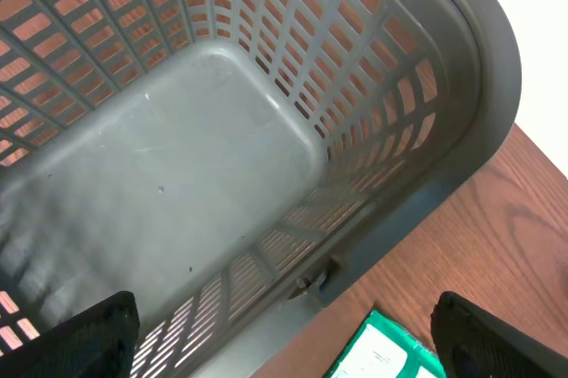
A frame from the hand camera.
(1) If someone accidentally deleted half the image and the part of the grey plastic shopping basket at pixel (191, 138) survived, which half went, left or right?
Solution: right
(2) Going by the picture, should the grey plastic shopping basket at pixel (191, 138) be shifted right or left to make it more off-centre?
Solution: left
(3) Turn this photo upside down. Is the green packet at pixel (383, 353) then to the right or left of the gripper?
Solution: left
